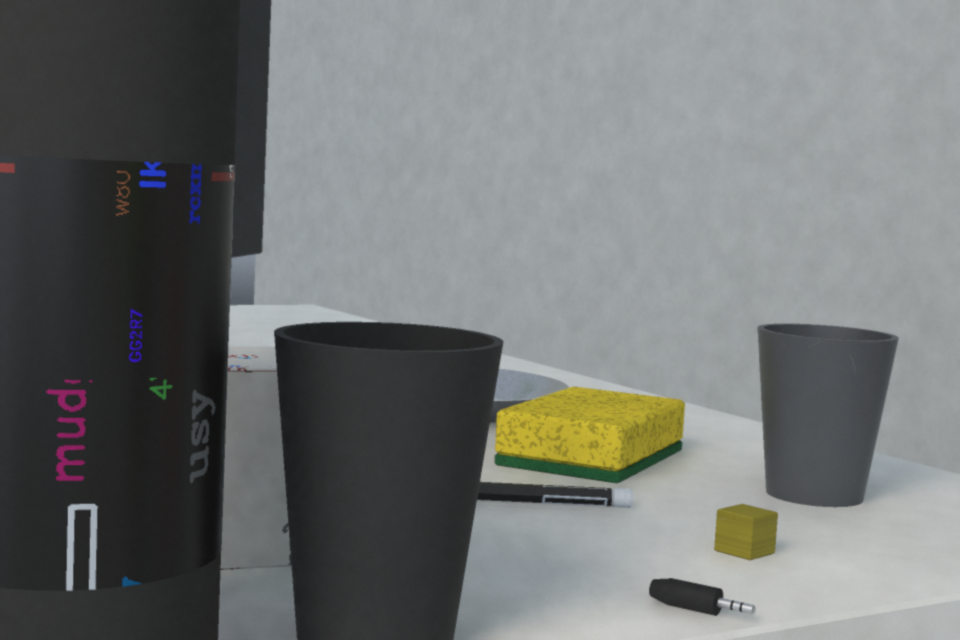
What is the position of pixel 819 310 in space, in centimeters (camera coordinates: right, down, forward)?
(81.8, -2.3, 349.4)

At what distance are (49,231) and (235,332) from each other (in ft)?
2.91

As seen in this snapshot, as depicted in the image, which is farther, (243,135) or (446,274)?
(446,274)

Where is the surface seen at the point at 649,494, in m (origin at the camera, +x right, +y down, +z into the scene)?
(0.084, 0.086, 0.719)

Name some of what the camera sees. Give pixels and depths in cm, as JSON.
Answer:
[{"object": "plug", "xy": [695, 597], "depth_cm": 52.7}]

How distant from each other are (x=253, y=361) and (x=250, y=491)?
0.05 metres

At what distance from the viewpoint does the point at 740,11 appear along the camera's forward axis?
3.67 metres

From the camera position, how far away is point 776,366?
0.71 meters

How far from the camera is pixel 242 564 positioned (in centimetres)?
55.4

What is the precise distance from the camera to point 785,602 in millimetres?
549

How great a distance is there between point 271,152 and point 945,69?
3043 mm

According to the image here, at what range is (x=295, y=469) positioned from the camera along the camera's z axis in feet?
1.51

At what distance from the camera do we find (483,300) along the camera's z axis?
456.2 centimetres

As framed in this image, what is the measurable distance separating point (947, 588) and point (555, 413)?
0.24m

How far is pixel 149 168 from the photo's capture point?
384 millimetres

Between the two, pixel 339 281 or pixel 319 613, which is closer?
pixel 319 613

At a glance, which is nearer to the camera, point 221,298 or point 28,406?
point 28,406

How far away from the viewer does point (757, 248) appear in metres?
3.65
